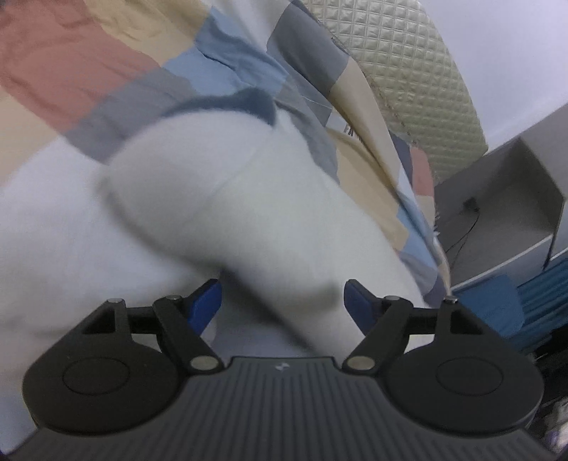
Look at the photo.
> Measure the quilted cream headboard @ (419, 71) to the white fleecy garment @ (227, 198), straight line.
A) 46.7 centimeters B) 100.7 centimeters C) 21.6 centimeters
B
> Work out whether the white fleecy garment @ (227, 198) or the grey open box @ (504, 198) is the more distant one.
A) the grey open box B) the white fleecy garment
A
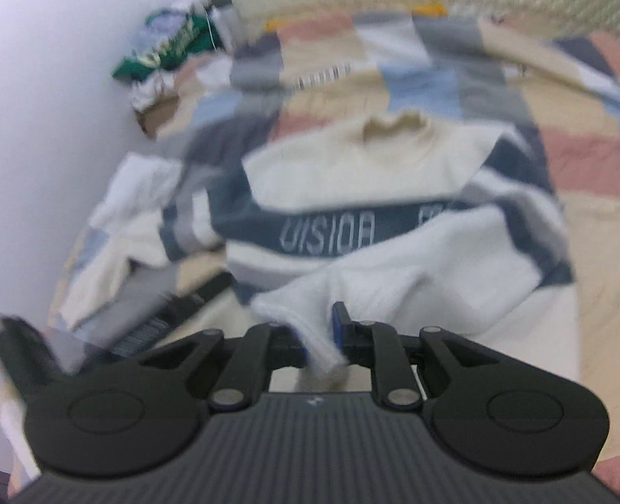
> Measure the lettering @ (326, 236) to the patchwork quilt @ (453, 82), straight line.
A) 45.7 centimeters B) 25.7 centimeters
A
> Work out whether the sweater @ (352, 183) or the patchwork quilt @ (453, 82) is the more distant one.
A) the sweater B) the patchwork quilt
B
